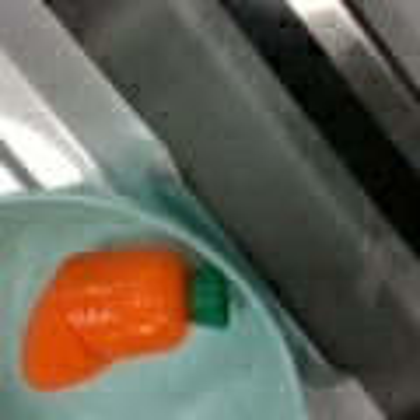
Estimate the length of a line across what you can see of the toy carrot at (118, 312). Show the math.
Actual size ≈ 3.3 cm
Edge pixels: (96, 255), (135, 356)
Apparent size = sqrt((135 - 96)^2 + (356 - 255)^2) = 108 px
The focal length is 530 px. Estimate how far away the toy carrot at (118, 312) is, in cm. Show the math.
Depth = focal length * actual size / apparent size = 530 * 3.3 / 108 = 16.2 cm
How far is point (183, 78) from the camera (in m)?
0.178
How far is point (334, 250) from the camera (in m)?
0.181
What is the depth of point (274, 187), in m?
0.180
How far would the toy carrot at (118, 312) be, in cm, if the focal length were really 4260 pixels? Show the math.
Depth = focal length * actual size / apparent size = 4260 * 3.3 / 108 = 130.2 cm
